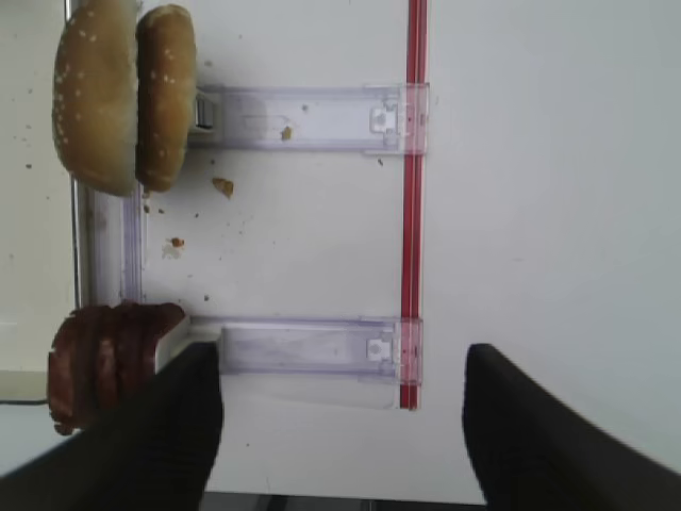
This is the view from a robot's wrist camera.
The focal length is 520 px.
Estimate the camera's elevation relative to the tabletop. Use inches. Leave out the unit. 12
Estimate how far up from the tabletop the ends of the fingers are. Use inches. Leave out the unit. 7
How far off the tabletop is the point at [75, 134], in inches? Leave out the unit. 4
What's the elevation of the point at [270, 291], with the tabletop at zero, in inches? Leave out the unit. 0
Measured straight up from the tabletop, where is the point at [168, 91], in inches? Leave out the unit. 3
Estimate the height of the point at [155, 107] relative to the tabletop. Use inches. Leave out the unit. 3
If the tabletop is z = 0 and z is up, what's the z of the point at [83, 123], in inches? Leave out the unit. 4
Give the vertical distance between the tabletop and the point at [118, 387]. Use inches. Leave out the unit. 2
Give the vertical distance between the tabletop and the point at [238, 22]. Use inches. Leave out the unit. 0
